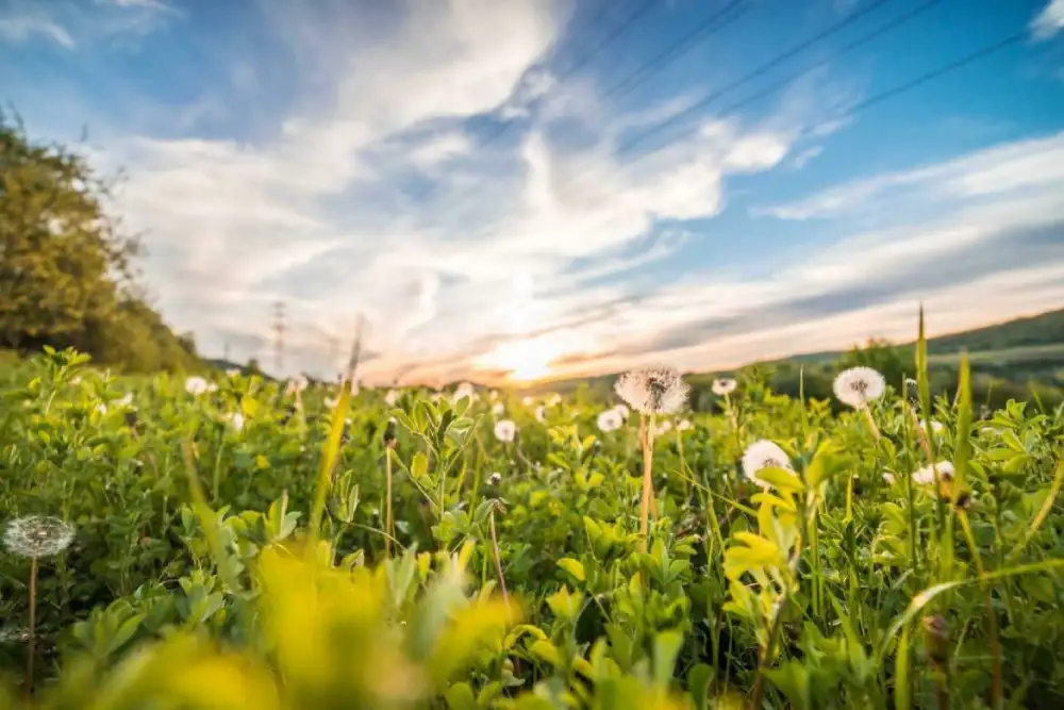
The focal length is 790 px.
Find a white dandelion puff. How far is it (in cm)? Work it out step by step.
Pixel: (653, 390)
Endpoints: (614, 386), (686, 393)
Size in pixels = √((686 - 614)² + (393 - 386)²) = 72 px
True size ≈ 4.3 cm
Depth = focal length · true size / size in pixels = 790 · 4.3 / 72 = 47.2 cm
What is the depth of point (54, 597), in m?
0.440
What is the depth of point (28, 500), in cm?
49.8
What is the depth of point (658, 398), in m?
0.462
